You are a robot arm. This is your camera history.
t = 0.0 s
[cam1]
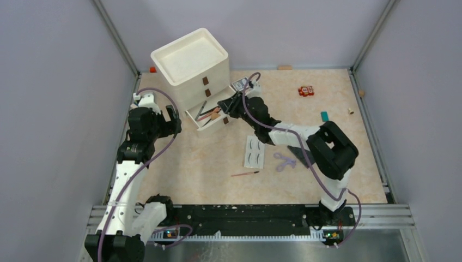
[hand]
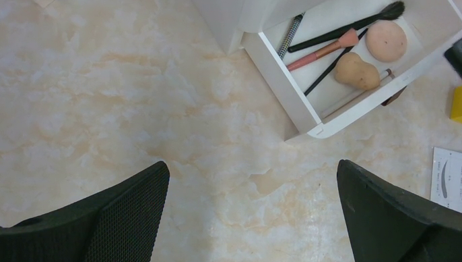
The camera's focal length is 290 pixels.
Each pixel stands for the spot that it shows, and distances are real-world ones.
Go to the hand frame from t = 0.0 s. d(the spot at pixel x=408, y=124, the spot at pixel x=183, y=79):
30.9 centimeters
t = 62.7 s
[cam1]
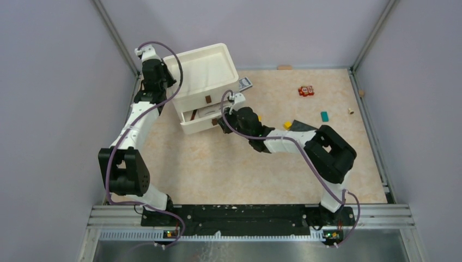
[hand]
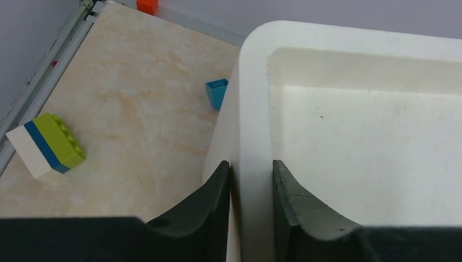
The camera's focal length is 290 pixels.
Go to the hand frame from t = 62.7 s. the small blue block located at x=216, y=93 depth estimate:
41.0 centimeters
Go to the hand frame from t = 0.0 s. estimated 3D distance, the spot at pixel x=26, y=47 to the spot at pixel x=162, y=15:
15.4 centimeters
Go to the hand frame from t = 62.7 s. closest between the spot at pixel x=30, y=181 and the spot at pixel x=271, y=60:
the spot at pixel x=271, y=60
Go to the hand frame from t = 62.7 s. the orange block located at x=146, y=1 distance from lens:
45.8 centimeters
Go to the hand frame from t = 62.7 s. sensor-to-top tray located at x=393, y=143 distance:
17.2 centimeters
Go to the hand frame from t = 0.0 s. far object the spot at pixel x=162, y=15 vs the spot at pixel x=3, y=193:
the spot at pixel x=162, y=15
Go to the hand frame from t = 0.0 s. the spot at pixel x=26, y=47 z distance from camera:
34.0 centimeters
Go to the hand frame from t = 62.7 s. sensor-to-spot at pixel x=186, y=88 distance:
42.7 centimeters
